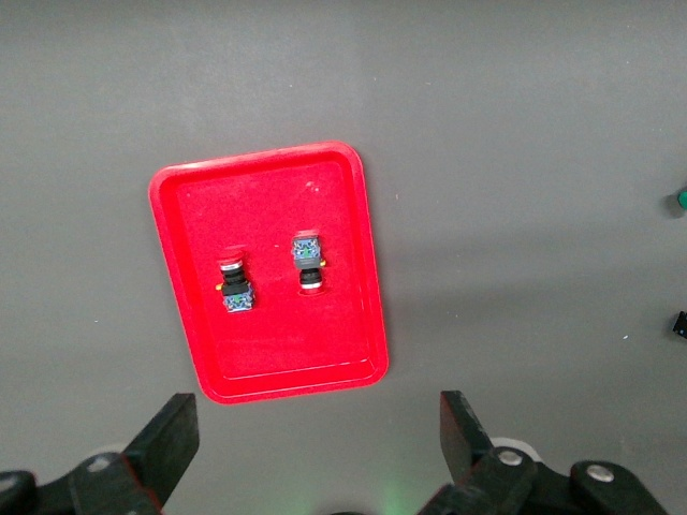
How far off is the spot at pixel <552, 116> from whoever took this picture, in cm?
Estimated at 51.6cm.

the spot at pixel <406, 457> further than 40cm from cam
Yes.

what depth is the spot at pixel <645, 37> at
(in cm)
Estimated at 49.5cm.

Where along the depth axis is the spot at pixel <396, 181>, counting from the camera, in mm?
About 534mm.

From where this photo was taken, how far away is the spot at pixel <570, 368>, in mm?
Around 608mm.

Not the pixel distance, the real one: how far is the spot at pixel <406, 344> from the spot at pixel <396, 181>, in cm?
~23.0cm

